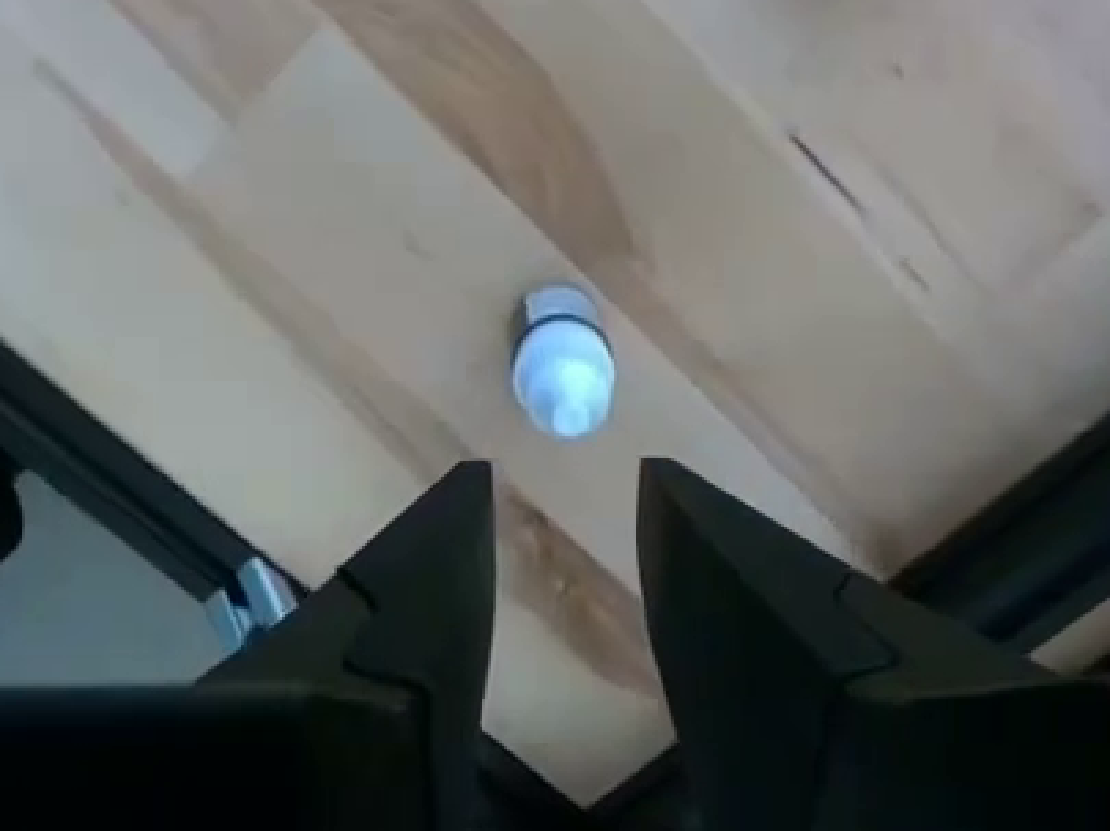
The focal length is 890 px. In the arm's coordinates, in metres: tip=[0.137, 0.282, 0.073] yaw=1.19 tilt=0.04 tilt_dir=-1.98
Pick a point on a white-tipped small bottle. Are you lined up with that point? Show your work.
White-tipped small bottle: pixel (560, 366)
Spot straight below the gripper: (568, 364)
Gap right in the image ≈ -0.002 m
Gap up in the image ≈ 0.000 m
Image right, in the arm's axes = (cos(yaw), sin(yaw)) = (cos(1.19), sin(1.19)) = (0.372, 0.928)
Image up, in the arm's axes = (-sin(yaw), cos(yaw)) = (-0.928, 0.372)
Move = gap right × image right + gap up × image up = -0.002 × (0.372, 0.928) + 0.000 × (-0.928, 0.372) = (-0.001, -0.002) m
New position = tip + move = (0.137, 0.282) + (-0.001, -0.002) = (0.136, 0.280) m
Distance to move = √((-0.001)² + (-0.002)²) = 0.002 m
Lined up (within 0.02 m)? 0.002 < 0.02, so yes
